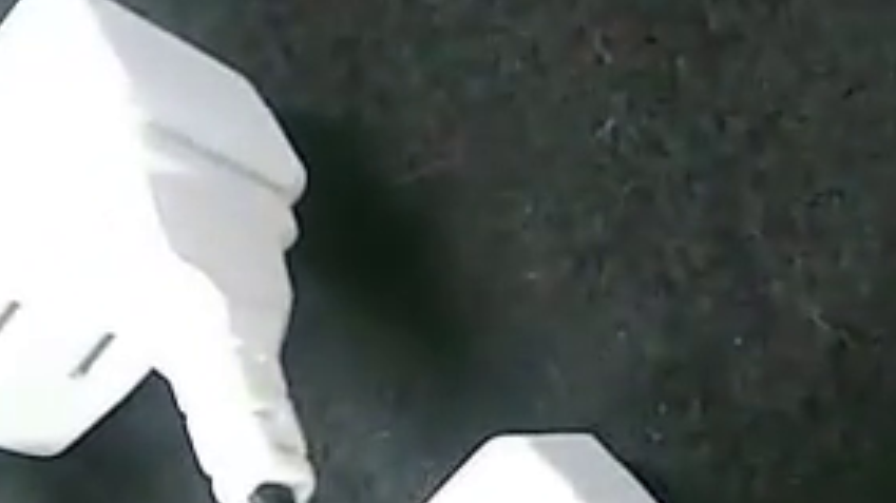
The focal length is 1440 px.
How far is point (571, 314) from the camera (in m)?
0.158
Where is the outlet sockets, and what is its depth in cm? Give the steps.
Pixel: (42, 245)
Opposite edges: (49, 454), (157, 25)
Size in the image = √((157 - 49)² + (454 - 25)²) = 442 px
True size ≈ 4.9 cm
Depth = focal length × true size / size in the image = 1440 × 4.9 / 442 = 16.0 cm
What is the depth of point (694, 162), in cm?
15.7
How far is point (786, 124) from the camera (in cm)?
15.5
